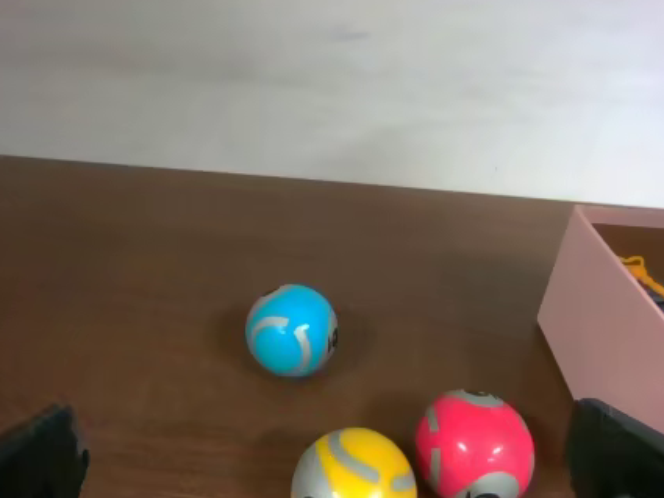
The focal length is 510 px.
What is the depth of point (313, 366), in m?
0.325
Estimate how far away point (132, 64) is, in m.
0.599
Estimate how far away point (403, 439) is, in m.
0.305
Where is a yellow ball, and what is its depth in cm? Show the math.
Pixel: (353, 492)
Opposite edges: (294, 478), (413, 478)
Size in the image = 413 − 294 = 119 px
Physical size ≈ 5.5 cm
Distance from the camera = focal length × physical size / size in the image = 510 × 5.5 / 119 = 23.6 cm
